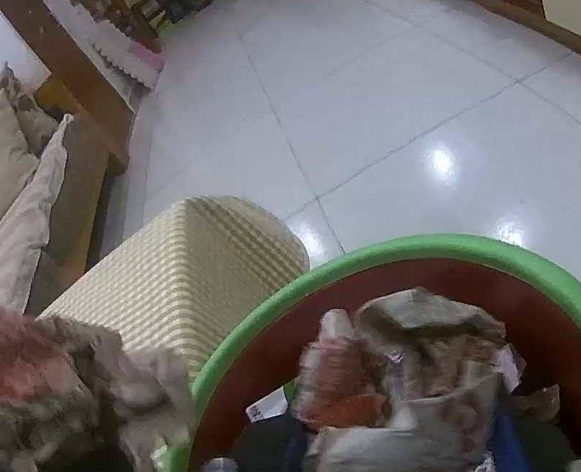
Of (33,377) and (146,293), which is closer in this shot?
(33,377)

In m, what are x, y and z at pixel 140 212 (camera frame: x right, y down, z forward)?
(-0.570, -0.096, 1.615)

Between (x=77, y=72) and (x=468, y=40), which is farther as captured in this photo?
(x=77, y=72)

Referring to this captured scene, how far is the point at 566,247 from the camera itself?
659 millimetres

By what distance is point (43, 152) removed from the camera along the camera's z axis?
1.561m

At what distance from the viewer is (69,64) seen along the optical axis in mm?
1985

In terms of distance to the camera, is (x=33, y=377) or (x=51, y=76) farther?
(x=51, y=76)

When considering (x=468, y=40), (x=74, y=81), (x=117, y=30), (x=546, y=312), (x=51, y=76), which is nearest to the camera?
(x=546, y=312)

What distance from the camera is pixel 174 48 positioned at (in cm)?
318.6

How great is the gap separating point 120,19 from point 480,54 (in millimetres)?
2987

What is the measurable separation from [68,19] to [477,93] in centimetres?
238.3

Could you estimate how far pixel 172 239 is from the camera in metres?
0.429

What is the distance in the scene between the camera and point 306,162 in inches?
47.60

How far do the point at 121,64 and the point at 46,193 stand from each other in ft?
5.299

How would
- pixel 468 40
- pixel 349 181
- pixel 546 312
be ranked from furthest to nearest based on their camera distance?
pixel 468 40
pixel 349 181
pixel 546 312

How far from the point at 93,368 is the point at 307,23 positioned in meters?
2.132

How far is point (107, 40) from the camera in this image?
101.51 inches

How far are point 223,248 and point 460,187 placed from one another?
22.88 inches

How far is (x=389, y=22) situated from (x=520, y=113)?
0.852 metres

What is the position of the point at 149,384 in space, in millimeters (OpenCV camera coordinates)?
(-46, 45, 131)

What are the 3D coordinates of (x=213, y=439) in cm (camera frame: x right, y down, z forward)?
(-5.1, 11.8, 24.5)

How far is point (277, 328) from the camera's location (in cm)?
26.9

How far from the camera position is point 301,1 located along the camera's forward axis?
230.9 centimetres
